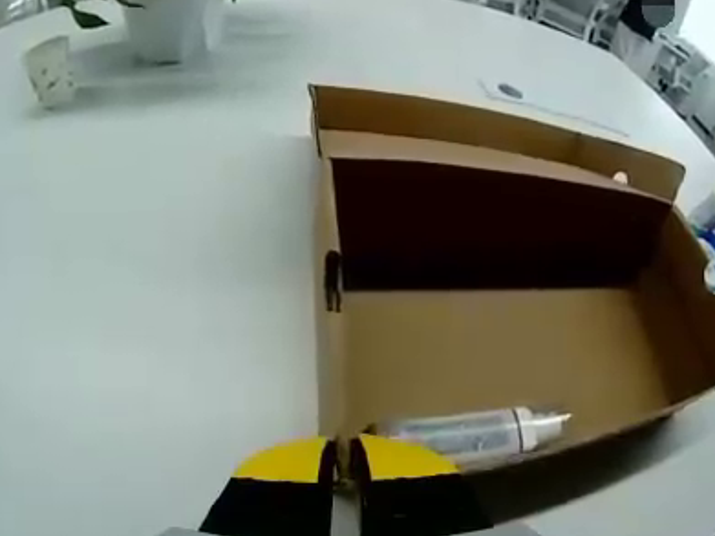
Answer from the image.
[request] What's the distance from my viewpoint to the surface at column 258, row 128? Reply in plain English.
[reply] Roughly 348mm from the viewpoint.
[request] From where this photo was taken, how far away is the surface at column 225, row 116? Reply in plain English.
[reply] Approximately 356mm.
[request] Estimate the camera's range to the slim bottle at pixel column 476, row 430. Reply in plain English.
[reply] The depth is 179mm.
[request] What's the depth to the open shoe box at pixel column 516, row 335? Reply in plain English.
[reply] It's about 247mm away.
